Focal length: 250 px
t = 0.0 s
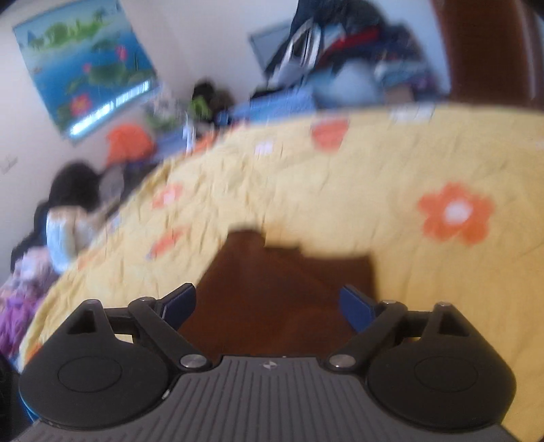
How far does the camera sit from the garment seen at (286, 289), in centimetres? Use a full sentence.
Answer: Judging by eye, the garment seen at (286, 289) is 22.7 cm from the camera.
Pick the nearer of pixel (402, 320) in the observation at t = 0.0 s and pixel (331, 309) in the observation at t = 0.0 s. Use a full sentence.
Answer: Of pixel (402, 320) in the observation at t = 0.0 s and pixel (331, 309) in the observation at t = 0.0 s, the camera is closer to pixel (402, 320) in the observation at t = 0.0 s.
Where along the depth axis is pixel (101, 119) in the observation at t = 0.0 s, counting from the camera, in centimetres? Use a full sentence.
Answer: The distance between the lens and pixel (101, 119) in the observation at t = 0.0 s is 169.6 cm.
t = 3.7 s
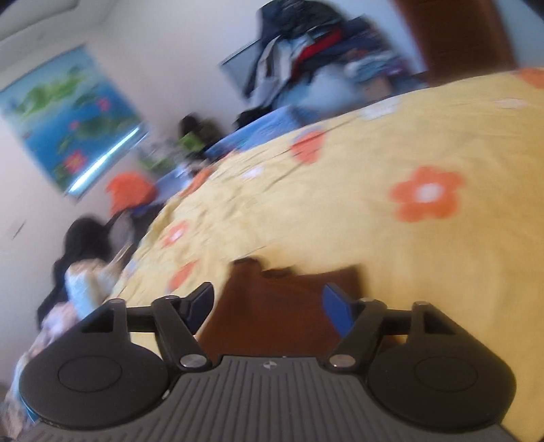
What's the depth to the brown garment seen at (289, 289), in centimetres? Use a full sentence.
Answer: The brown garment seen at (289, 289) sits 25.9 cm from the camera.
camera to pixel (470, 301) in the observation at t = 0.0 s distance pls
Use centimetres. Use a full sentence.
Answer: From where the picture was taken, pixel (470, 301) in the observation at t = 0.0 s is about 15.2 cm away.
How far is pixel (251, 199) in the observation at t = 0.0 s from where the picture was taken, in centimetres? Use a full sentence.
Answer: The image puts pixel (251, 199) in the observation at t = 0.0 s at a depth of 39.7 cm.
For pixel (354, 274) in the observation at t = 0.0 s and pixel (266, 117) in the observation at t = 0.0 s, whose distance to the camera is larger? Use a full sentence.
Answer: Of pixel (354, 274) in the observation at t = 0.0 s and pixel (266, 117) in the observation at t = 0.0 s, the one sitting further away is pixel (266, 117) in the observation at t = 0.0 s.
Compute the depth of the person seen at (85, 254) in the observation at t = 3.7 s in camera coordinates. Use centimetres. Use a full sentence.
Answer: The camera sees the person seen at (85, 254) in the observation at t = 3.7 s at a depth of 75.7 cm.
